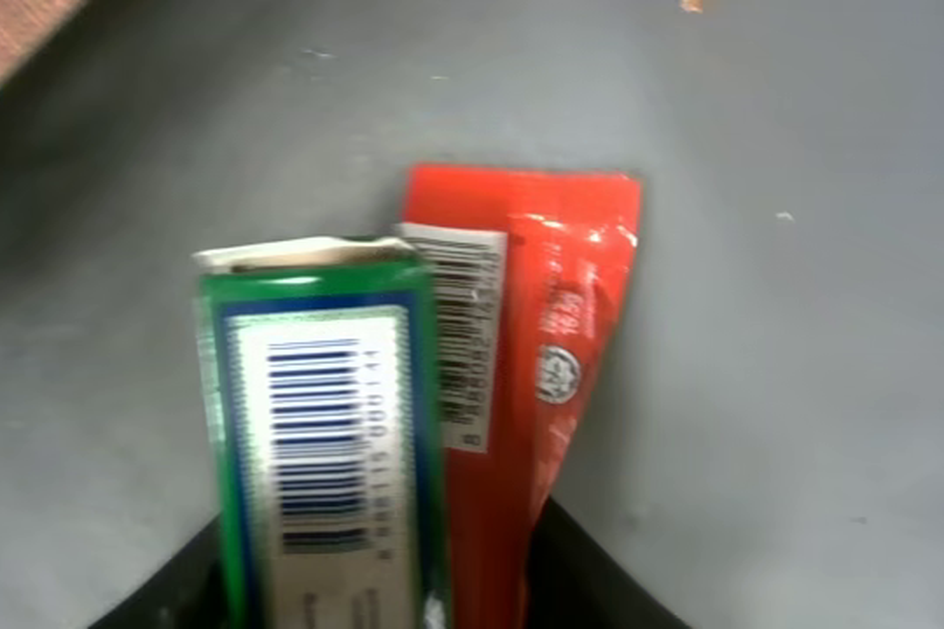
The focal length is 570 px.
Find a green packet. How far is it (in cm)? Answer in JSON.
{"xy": [319, 322], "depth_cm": 6.5}
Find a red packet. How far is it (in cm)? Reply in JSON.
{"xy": [525, 235], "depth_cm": 8.6}
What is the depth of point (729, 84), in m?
0.090
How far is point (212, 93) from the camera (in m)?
0.089
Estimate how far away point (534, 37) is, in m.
0.089
